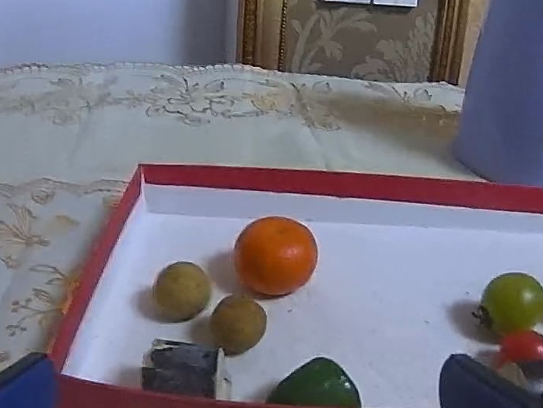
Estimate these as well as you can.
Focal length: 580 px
1. If the camera pans steadily, which direction, left or right, keeps the small yellow-brown round fruit @ 181,289 in view the longest?
Left.
2. In photo terms, if a rope tied to the small red tomato @ 527,345 is pulled rightwards, does the small red tomato @ 527,345 move away from the centre or toward the centre?
Away from the centre.
3. Does the right side of the frame lie nearer to the small red tomato @ 527,345 than the left side does?
Yes.
